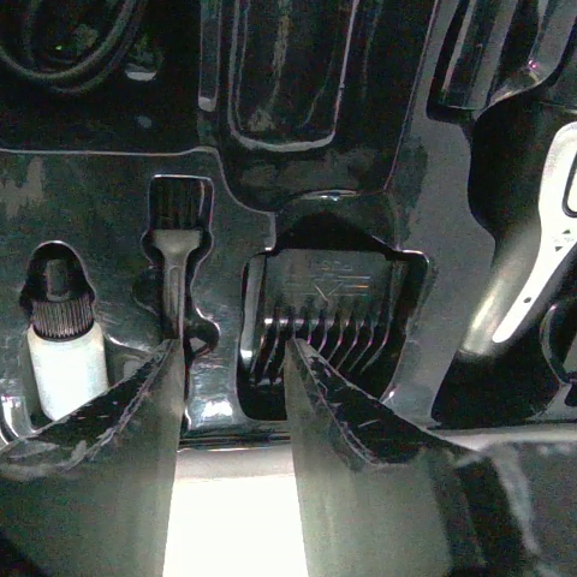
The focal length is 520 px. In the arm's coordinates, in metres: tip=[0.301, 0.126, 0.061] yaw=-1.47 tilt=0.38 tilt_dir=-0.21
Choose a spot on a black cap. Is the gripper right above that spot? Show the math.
Black cap: pixel (59, 293)
Where the gripper would land: (232, 346)
Gap right in the image ≈ -0.045 m
Gap up in the image ≈ 0.023 m
Image right, in the arm's axes = (cos(yaw), sin(yaw)) = (cos(-1.47), sin(-1.47)) = (0.101, -0.995)
Image up, in the arm's axes = (-sin(yaw), cos(yaw)) = (0.995, 0.101)
Move = gap right · image right + gap up · image up = -0.045 · (0.101, -0.995) + 0.023 · (0.995, 0.101) = (0.018, 0.047) m
New position = tip + move = (0.301, 0.126) + (0.018, 0.047) = (0.319, 0.173) m
Length of the move = √(0.018² + 0.047²) = 0.050 m
Lined up (within 0.02 m)? 0.050 ≥ 0.02, so no
